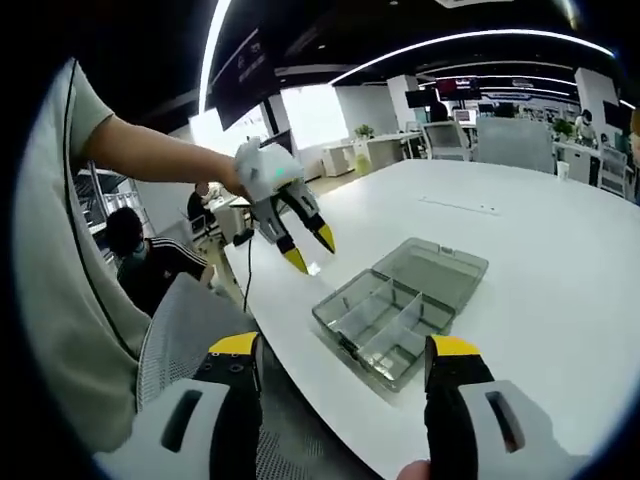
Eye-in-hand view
From where the picture was taken, the point at (434, 125) is about 183 cm away.
Of the point at (346, 64) and the point at (475, 196), the camera is closer to the point at (475, 196).
The distance between the lens and the point at (437, 148) is 202 cm.
The distance from the camera to the point at (343, 121) is 502 cm.
The point at (361, 87) has a depth from the camera of 490 cm.
